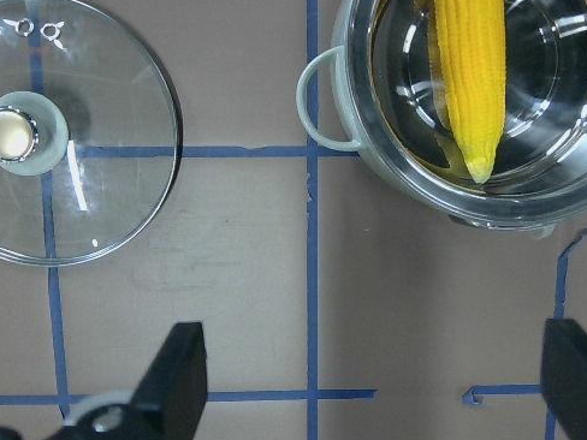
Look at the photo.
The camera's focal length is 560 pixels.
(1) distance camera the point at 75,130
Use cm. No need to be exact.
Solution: 49 cm
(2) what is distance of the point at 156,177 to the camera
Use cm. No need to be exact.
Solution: 50 cm
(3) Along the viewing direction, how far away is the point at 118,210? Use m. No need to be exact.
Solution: 0.50 m
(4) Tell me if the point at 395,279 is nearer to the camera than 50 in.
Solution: yes
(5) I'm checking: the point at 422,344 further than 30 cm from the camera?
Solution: yes
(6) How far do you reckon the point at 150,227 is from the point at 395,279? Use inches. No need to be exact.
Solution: 9 in
